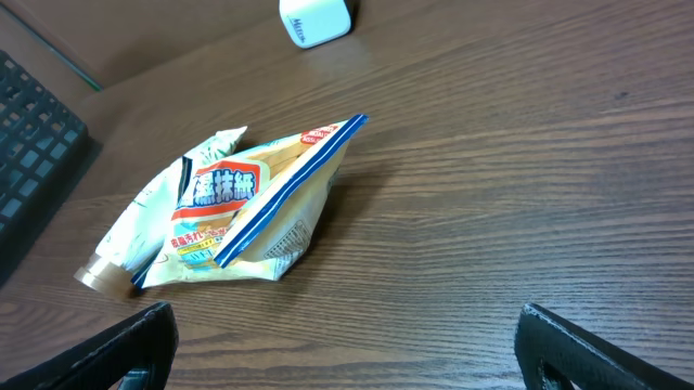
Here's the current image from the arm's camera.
- forward distance from the fingertips along the gripper's pointing direction to the packet located at x=244, y=217 (inches): 4.9
- the packet located at x=244, y=217 horizontal side vs hand: left
